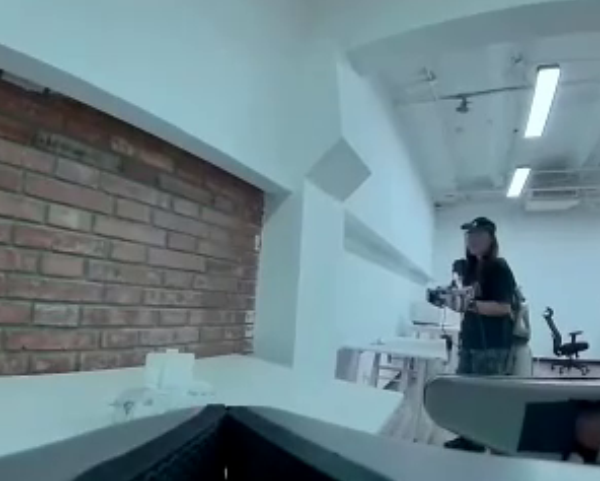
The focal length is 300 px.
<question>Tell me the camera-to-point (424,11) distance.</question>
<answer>About 116.9 cm</answer>
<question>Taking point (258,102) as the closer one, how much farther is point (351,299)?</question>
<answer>About 118.1 cm</answer>
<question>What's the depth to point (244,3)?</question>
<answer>About 98.9 cm</answer>
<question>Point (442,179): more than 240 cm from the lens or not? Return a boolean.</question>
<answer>True</answer>
